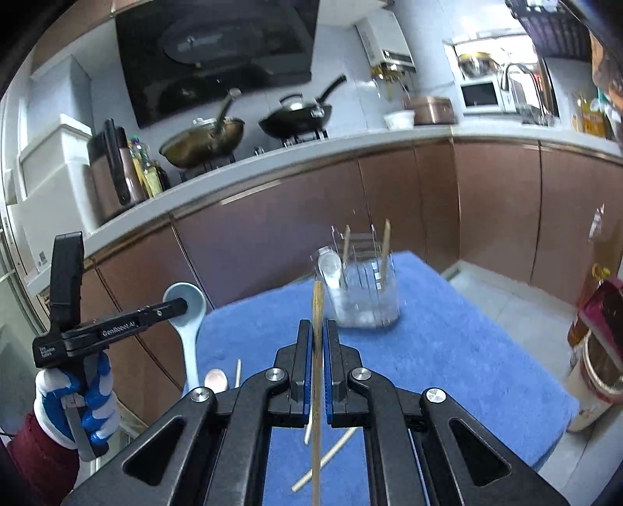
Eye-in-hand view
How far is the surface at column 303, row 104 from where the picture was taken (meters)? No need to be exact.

Somewhere near 0.77 m.

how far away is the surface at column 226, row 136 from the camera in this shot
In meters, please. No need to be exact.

The camera is 0.68 m from the surface at column 226, row 136.

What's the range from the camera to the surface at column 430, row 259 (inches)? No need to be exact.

It's 41 in away.

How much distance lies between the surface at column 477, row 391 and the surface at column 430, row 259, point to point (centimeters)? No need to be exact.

My estimate is 87 cm.

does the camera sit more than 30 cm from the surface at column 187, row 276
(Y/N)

Y.

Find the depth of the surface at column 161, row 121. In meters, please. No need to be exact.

0.79 m, roughly.

